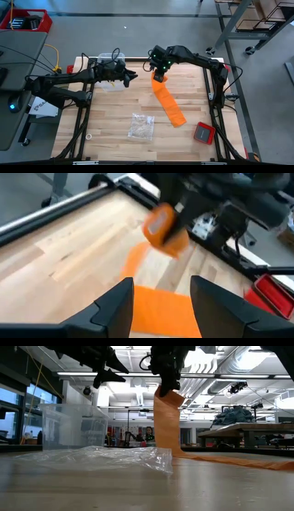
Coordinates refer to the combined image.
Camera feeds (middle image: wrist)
**Find the depth of the roll seen at (160,230).**
~8.7 inches

